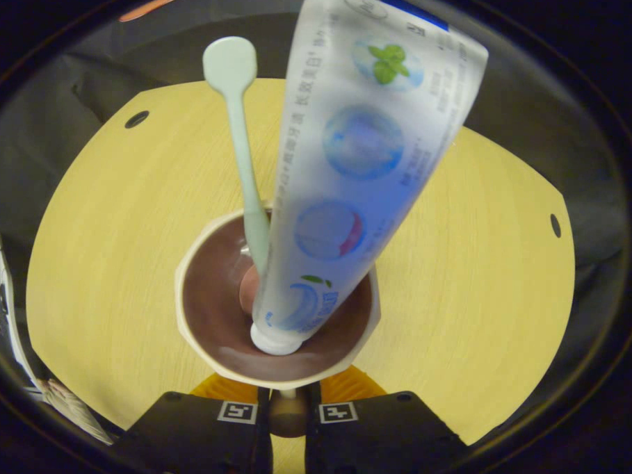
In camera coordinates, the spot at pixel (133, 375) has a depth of 14 cm.
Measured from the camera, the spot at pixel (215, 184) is 22 cm away.
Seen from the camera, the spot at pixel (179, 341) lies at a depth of 17 cm.
